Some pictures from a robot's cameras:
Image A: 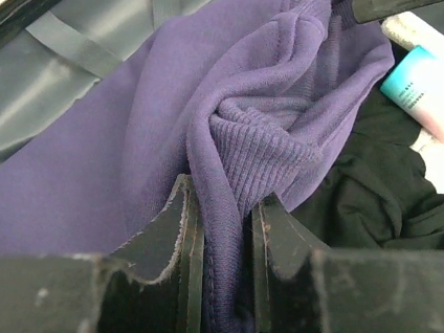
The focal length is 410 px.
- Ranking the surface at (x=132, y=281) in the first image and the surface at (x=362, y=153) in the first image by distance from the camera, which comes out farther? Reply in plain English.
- In terms of distance to the camera, between the surface at (x=132, y=281) in the first image and the surface at (x=362, y=153) in the first image the larger belongs to the surface at (x=362, y=153) in the first image.
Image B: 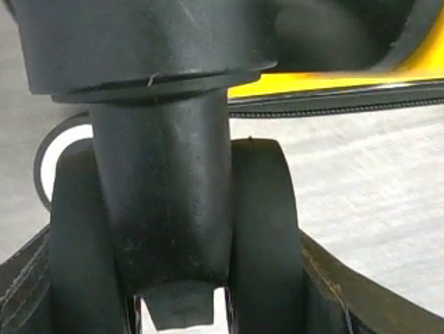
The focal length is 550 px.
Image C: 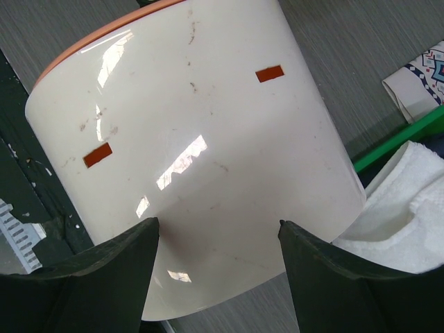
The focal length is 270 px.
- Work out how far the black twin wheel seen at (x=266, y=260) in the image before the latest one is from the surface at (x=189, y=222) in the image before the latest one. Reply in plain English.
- The segment joining the black twin wheel seen at (x=266, y=260) in the image before the latest one and the surface at (x=189, y=222) in the image before the latest one has a length of 1.8 cm.
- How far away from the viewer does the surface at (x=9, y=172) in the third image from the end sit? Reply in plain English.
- The surface at (x=9, y=172) in the third image from the end lies at roughly 31.8 cm from the camera.
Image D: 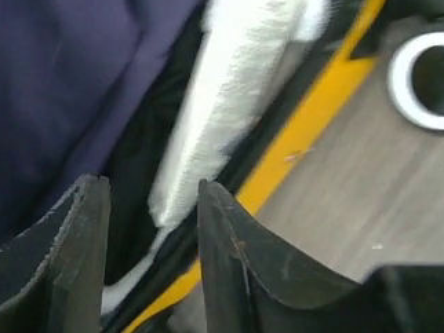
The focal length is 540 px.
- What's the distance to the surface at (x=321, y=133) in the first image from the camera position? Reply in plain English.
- The depth of the surface at (x=321, y=133) in the first image is 15.2 cm.
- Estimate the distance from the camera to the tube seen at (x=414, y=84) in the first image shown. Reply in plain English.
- The tube seen at (x=414, y=84) in the first image shown has a depth from the camera of 28.5 cm.
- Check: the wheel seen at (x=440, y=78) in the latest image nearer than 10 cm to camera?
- no
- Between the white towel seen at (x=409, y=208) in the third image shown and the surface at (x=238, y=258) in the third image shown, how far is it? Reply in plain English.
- The Euclidean distance from the surface at (x=238, y=258) in the third image shown to the white towel seen at (x=409, y=208) in the third image shown measures 22.6 cm.
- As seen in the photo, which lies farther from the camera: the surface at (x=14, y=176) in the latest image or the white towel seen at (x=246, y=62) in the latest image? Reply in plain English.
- Of the surface at (x=14, y=176) in the latest image and the white towel seen at (x=246, y=62) in the latest image, the more remote from the camera is the surface at (x=14, y=176) in the latest image.
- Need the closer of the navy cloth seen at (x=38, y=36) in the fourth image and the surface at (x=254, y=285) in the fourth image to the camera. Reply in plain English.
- Between the navy cloth seen at (x=38, y=36) in the fourth image and the surface at (x=254, y=285) in the fourth image, the one that comes first in depth is the surface at (x=254, y=285) in the fourth image.
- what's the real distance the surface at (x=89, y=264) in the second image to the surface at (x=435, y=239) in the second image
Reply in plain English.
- The 3D distance between the surface at (x=89, y=264) in the second image and the surface at (x=435, y=239) in the second image comes to 28.7 cm.
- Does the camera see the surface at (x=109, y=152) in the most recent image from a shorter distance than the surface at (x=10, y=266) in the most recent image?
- no
